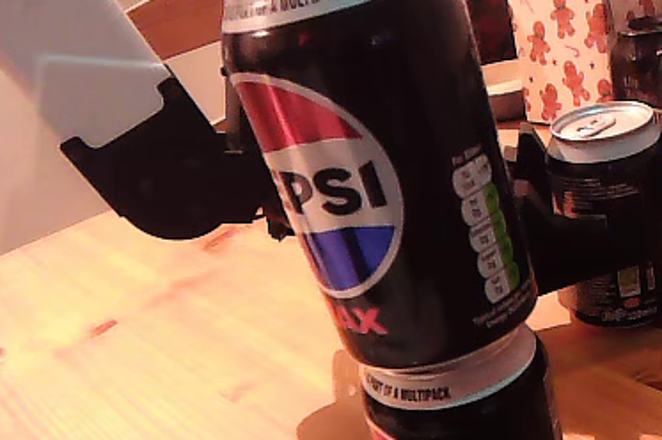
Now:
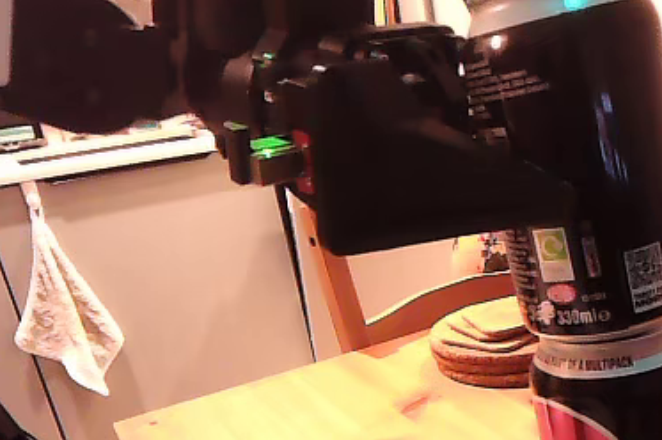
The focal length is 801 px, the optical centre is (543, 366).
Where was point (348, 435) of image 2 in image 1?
[142, 282]
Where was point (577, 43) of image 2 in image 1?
moved
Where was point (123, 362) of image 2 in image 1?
out of view
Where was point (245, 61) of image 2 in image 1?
out of view
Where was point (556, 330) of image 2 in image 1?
moved
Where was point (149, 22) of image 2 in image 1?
out of view
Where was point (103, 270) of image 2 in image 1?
out of view
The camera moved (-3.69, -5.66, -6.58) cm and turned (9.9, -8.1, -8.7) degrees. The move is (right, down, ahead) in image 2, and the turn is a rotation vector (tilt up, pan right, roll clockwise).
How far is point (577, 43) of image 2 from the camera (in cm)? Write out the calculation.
Same point in image 1: it moved, so can't triangulate
Depth ≈ 23.0 cm
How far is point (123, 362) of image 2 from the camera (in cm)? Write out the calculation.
Same point in image 1: out of view, so can't triangulate
Depth ≈ 187.6 cm
